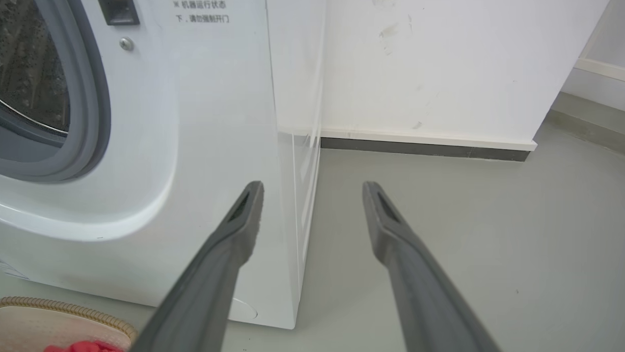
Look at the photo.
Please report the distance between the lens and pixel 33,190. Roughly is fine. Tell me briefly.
The distance from the camera to pixel 33,190 is 29 centimetres.
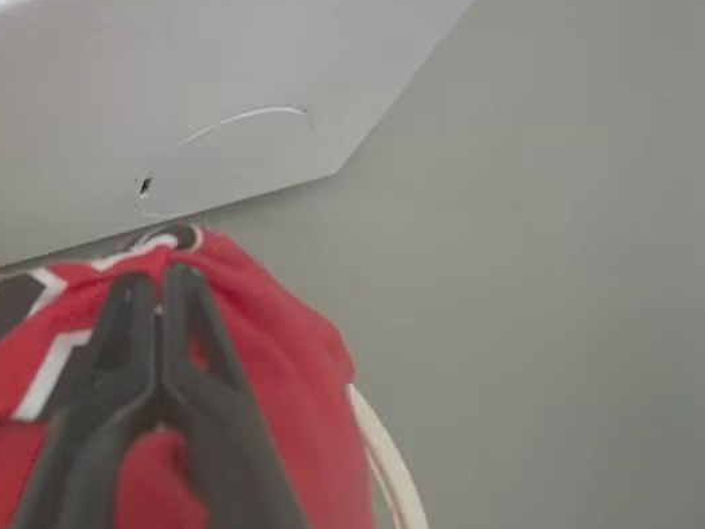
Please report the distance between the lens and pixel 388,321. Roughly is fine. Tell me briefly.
The distance from the camera to pixel 388,321 is 48 centimetres.
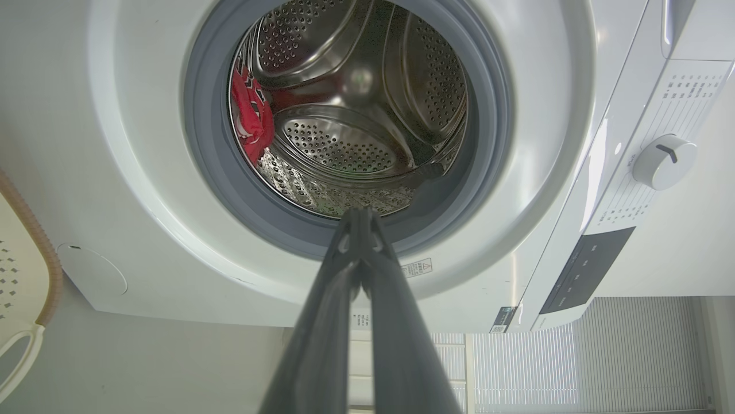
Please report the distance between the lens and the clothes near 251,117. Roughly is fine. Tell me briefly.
The distance from the camera to the clothes near 251,117 is 41 centimetres.
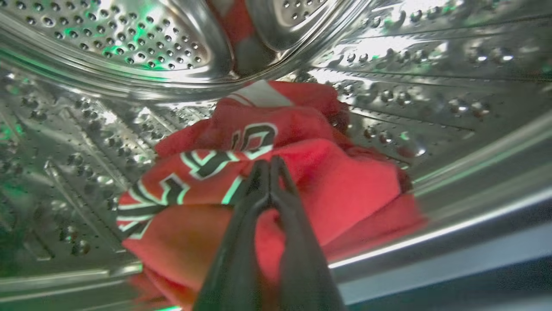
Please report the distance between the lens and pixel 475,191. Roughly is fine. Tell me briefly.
The distance from the camera to pixel 475,191 is 11 centimetres.
